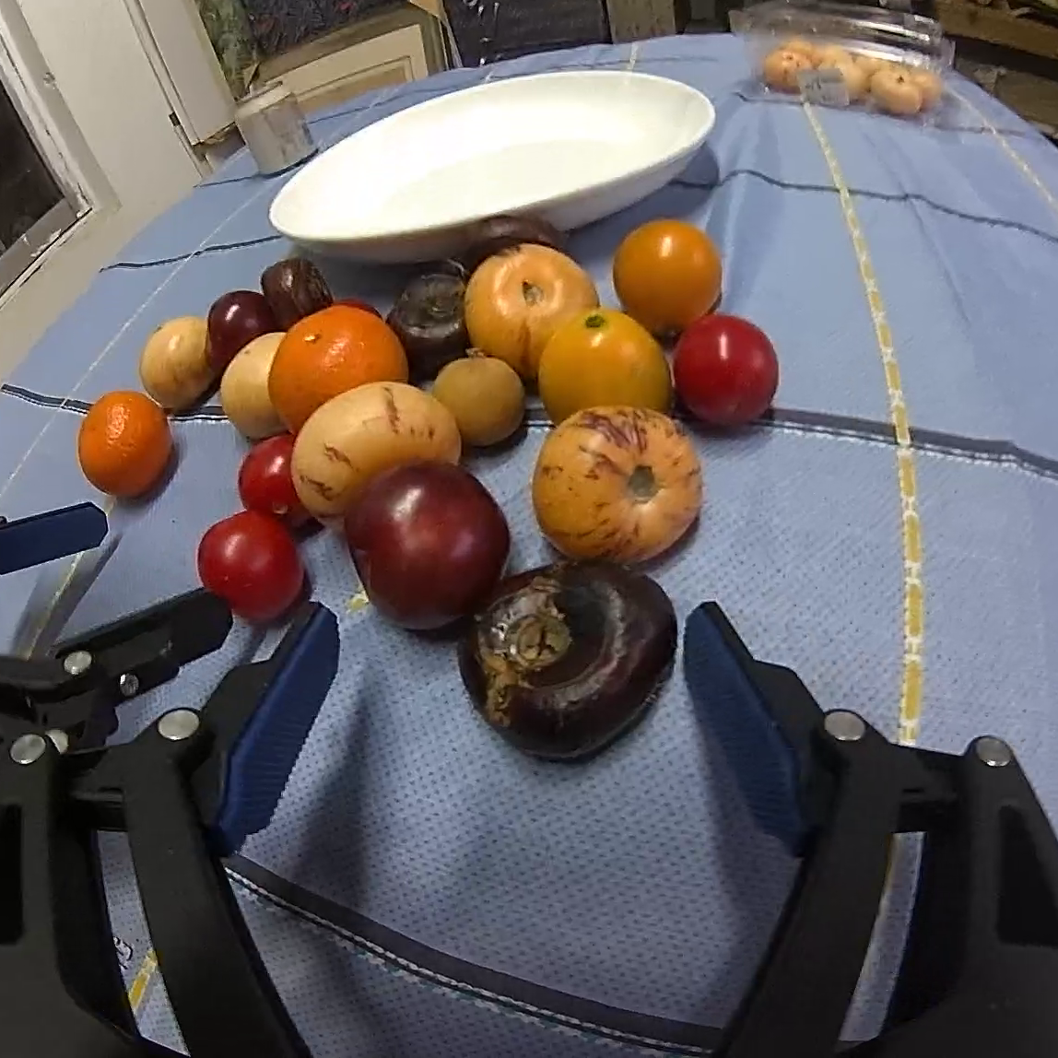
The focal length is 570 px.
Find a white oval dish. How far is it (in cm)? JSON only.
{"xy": [490, 155], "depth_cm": 33.3}
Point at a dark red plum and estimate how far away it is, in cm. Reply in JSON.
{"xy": [425, 541], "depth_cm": 12.1}
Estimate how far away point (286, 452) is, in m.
0.164
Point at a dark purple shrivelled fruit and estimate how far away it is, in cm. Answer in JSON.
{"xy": [567, 656], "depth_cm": 10.9}
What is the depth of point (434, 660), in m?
0.138
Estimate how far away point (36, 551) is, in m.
0.156
